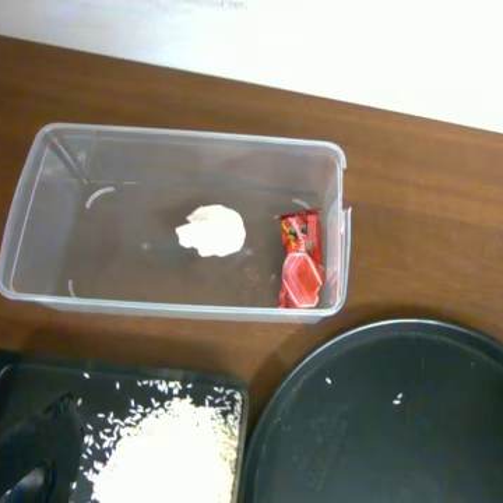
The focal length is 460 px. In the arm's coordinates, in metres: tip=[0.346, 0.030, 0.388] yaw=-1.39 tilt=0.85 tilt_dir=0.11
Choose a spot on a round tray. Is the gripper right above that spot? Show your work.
Round tray: at (389, 424)
Where the gripper would land: (272, 434)
Offset right in the picture ≈ 0.122 m
Offset up in the picture ≈ 0.011 m
Picture right, in the arm's axes = (cos(yaw), sin(yaw)) = (cos(-1.39), sin(-1.39)) = (0.180, -0.984)
Picture up, in the arm's axes = (-sin(yaw), cos(yaw)) = (0.984, 0.180)
Move = offset right × picture right + offset up × picture up = 0.122 × (0.180, -0.984) + 0.011 × (0.984, 0.180) = (0.033, -0.118) m
Goal = tip + move = (0.346, 0.030) + (0.033, -0.118) = (0.379, -0.088) m
Distance to move = √(0.033² + (-0.118)²) = 0.123 m
Lined up (within 0.02 m)? 0.123 ≥ 0.02, so no
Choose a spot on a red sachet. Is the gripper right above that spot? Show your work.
Red sachet: at (301, 228)
Where the gripper would land: (272, 434)
Offset right in the picture ≈ 0.026 m
Offset up in the picture ≈ 0.219 m
Picture right, in the arm's axes = (cos(yaw), sin(yaw)) = (cos(-1.39), sin(-1.39)) = (0.180, -0.984)
Picture up, in the arm's axes = (-sin(yaw), cos(yaw)) = (0.984, 0.180)
Move = offset right × picture right + offset up × picture up = 0.026 × (0.180, -0.984) + 0.219 × (0.984, 0.180) = (0.220, 0.014) m
Goal = tip + move = (0.346, 0.030) + (0.220, 0.014) = (0.566, 0.044) m
Distance to move = √(0.220² + 0.014²) = 0.220 m
Lined up (within 0.02 m)? 0.220 ≥ 0.02, so no
